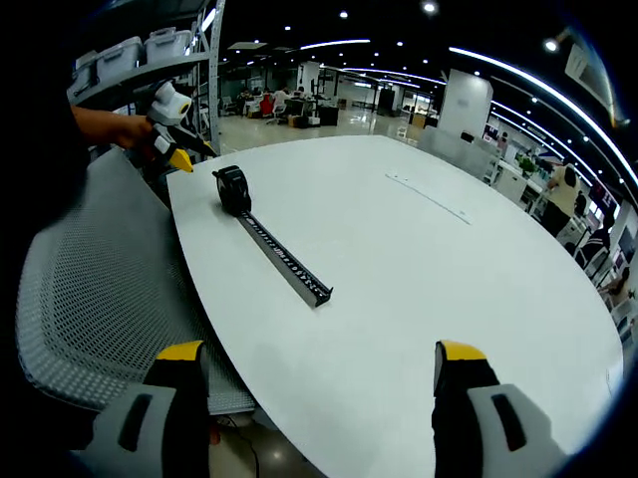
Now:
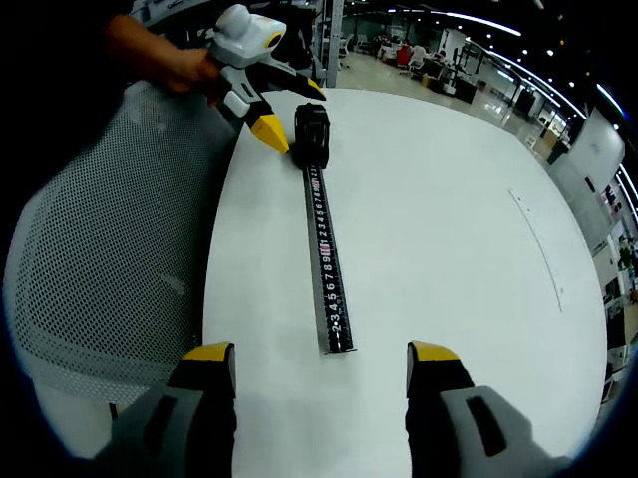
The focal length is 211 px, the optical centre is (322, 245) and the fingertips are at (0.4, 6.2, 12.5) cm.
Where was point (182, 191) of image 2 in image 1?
[150, 238]
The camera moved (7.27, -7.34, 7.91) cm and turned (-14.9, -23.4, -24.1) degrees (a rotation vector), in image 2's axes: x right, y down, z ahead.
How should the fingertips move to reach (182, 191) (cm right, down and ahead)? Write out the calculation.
Same point in image 1: (150, 238)
Lens distortion: too large to triangulate
Estimated depth: about 22.7 cm
Right of the camera: about -18.4 cm
Down from the camera: about -7.2 cm
Offset = (right, down, depth) - fingertips = (-18.4, -7.2, 22.7) - (0.4, 6.2, 12.5) = (-18.8, -13.4, 10.2) cm
Between the fingers? no
